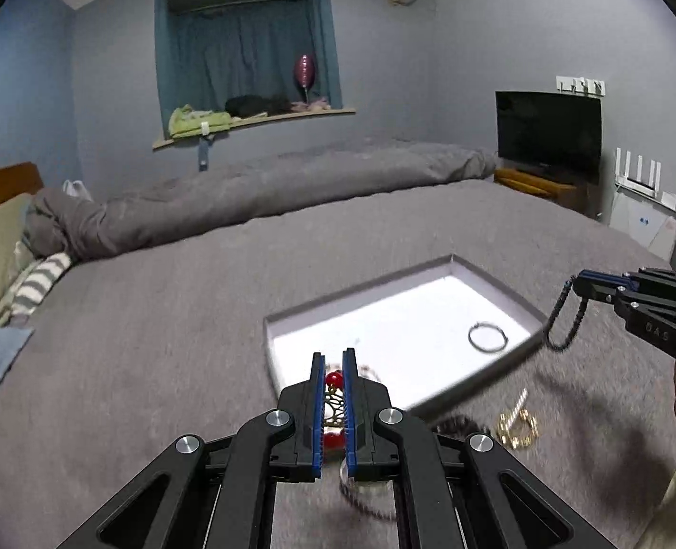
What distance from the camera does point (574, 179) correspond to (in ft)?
3.48

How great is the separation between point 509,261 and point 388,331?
0.28m

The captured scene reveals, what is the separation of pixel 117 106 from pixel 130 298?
79.32 inches

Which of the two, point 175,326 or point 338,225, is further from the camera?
point 338,225

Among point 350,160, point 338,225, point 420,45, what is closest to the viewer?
point 338,225

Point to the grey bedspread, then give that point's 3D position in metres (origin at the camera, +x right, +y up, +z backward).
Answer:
[155, 336], at (-0.278, -0.091, -0.374)

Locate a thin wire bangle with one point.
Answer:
(488,338)

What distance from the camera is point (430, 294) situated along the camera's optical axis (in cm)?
39.4

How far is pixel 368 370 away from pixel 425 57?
9.284 ft

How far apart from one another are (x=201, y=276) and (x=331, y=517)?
0.49 meters

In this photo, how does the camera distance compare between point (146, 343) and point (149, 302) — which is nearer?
point (146, 343)

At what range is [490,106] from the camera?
1.61 m

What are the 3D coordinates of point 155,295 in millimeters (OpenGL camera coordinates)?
(-355, -37, -488)

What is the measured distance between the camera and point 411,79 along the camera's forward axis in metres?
2.12

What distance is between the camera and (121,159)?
1.63 metres

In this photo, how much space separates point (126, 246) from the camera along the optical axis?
2.327ft

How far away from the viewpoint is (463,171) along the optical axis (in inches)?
38.02

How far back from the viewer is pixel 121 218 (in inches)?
28.11

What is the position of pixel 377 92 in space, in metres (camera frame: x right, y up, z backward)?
(0.340, 1.551, -2.123)

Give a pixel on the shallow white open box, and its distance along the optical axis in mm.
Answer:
[490,283], 357 mm
